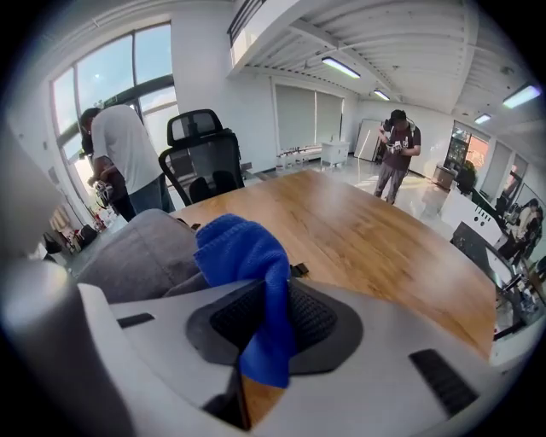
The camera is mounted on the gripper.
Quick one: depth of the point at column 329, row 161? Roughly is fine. The camera sees the point at column 329, row 161 at a depth of 364 centimetres.
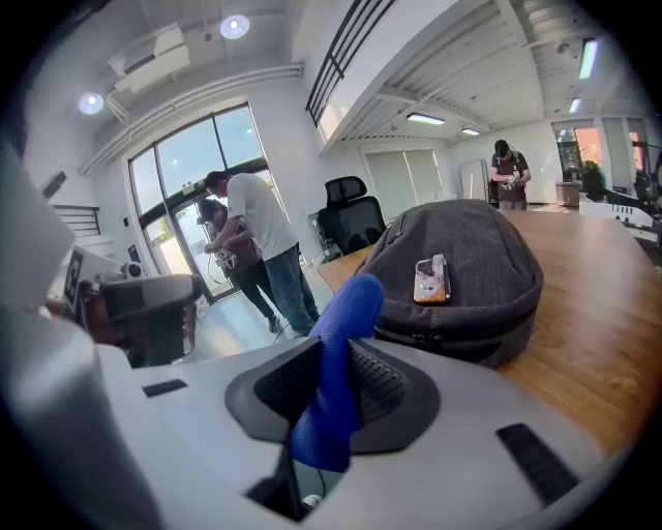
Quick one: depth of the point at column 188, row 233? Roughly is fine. The camera sees the point at column 188, row 233 at a depth of 284 centimetres.
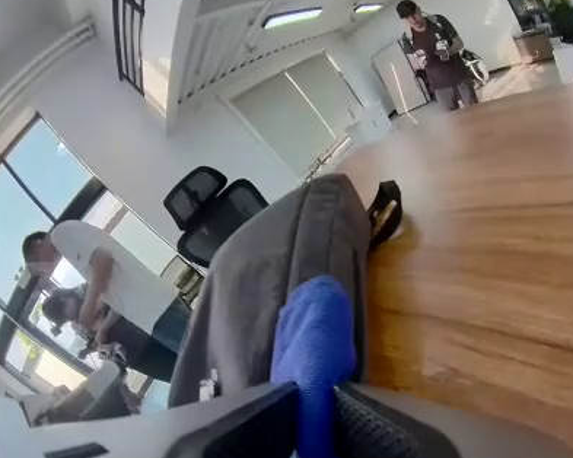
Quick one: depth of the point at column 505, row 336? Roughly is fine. The camera sees the point at column 505, row 336 at a depth of 12 centimetres.
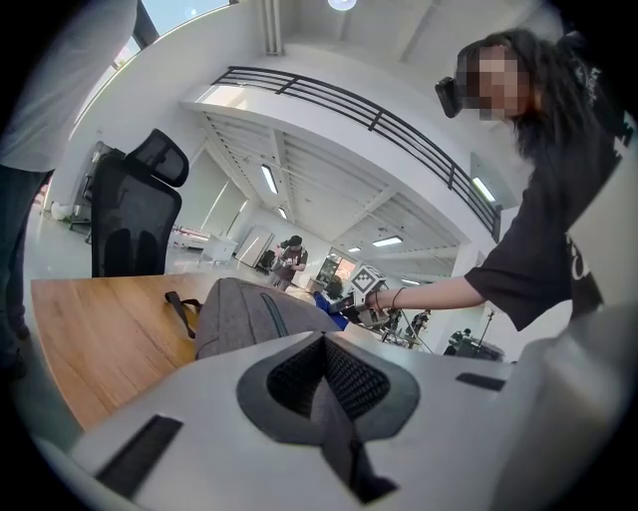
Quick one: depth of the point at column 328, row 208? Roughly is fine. The camera sees the point at column 328, row 208 at a depth of 386 centimetres.
